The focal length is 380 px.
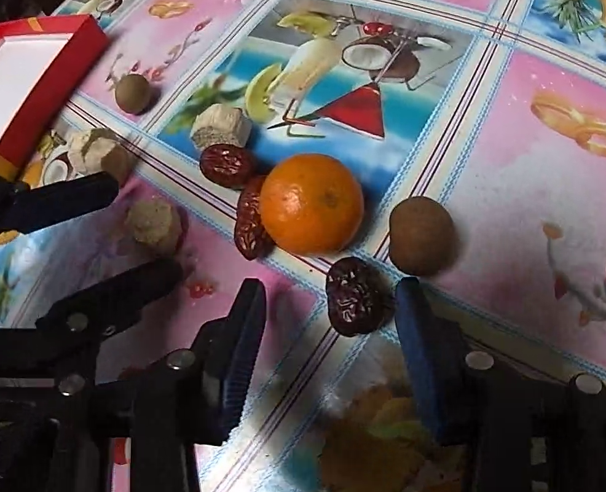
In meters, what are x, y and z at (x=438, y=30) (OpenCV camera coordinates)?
(0.070, -0.110, 0.163)

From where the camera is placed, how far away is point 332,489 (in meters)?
0.11

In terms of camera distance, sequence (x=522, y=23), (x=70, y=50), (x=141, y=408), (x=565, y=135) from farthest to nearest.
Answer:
(x=70, y=50) → (x=522, y=23) → (x=565, y=135) → (x=141, y=408)

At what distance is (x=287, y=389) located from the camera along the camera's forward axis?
0.411 feet

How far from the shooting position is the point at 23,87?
24.6 centimetres

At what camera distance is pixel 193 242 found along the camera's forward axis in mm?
155

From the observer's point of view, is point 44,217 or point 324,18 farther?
point 324,18

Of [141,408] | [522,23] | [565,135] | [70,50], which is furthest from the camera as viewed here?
[70,50]

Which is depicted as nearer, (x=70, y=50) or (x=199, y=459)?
(x=199, y=459)

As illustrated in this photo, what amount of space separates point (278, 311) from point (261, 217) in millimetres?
35

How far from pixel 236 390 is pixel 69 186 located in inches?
4.79

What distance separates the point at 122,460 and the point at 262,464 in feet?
0.20

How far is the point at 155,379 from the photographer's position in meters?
0.08

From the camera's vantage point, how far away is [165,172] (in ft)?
0.57

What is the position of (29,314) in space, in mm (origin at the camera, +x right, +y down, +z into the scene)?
(-149, 43, 166)

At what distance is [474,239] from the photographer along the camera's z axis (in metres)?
0.13

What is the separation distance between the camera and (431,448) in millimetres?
106

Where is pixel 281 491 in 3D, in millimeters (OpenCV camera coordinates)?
(-9, 87, 112)

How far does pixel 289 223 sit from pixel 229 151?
0.05 metres

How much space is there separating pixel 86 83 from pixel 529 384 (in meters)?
0.30

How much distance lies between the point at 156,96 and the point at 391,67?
13.4cm

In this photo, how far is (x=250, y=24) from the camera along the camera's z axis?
0.20 m
